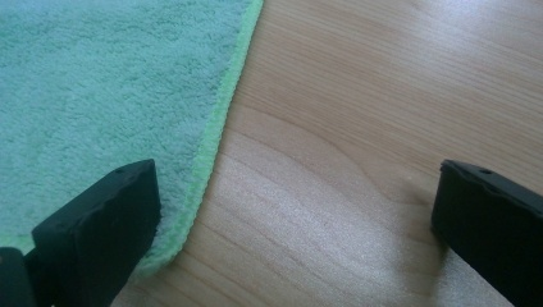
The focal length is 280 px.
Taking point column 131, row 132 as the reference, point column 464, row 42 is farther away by 4 centimeters.
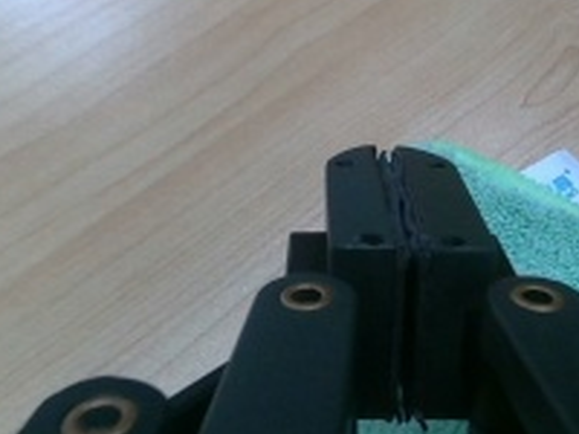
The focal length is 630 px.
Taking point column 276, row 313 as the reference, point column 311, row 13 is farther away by 14 centimeters.
